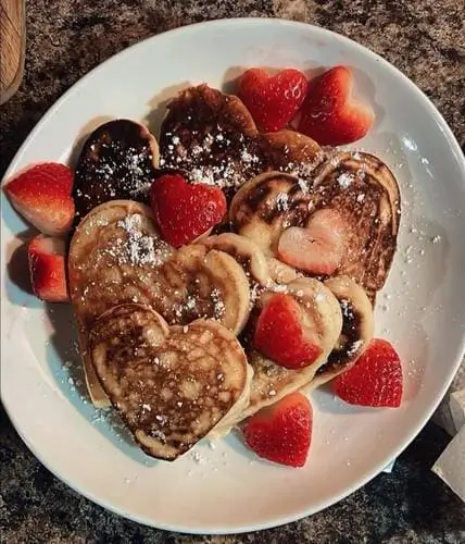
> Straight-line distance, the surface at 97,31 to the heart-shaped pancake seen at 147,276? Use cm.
About 14 centimetres apart.
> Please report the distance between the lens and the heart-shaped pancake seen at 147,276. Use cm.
74 centimetres from the camera.
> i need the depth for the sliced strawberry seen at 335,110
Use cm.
Roughly 74 centimetres from the viewpoint.
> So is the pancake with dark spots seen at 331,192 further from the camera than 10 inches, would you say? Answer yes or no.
yes
